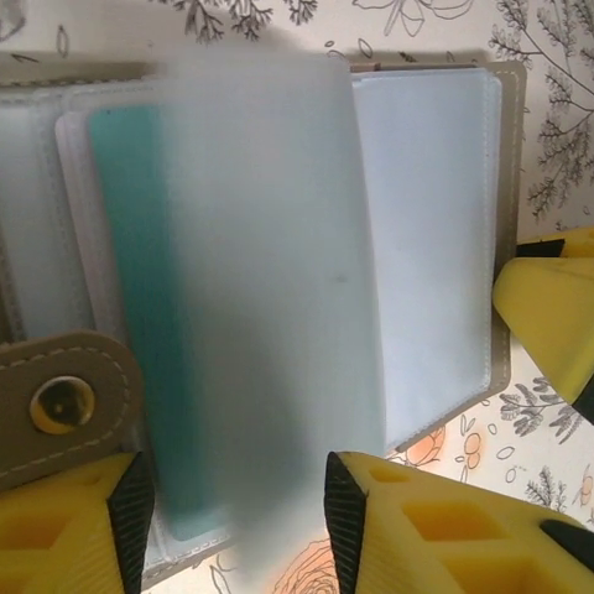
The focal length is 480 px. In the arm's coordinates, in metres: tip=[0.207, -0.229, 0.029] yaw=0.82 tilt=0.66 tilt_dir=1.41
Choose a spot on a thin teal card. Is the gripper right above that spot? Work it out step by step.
Thin teal card: pixel (133, 309)
Going straight down, the gripper lands at: (225, 464)
Offset right in the image ~ -0.019 m
Offset up in the image ~ 0.033 m
Image right, in the arm's axes = (cos(yaw), sin(yaw)) = (cos(0.82), sin(0.82)) = (0.682, 0.731)
Image up, in the arm's axes = (-sin(yaw), cos(yaw)) = (-0.731, 0.682)
Move = offset right * image right + offset up * image up = -0.019 * (0.682, 0.731) + 0.033 * (-0.731, 0.682) = (-0.037, 0.009) m
New position = tip + move = (0.207, -0.229) + (-0.037, 0.009) = (0.170, -0.220) m
Length of the move = sqrt((-0.037)**2 + 0.009**2) = 0.038 m
Lined up (within 0.02 m)? 0.038 >= 0.02, so no
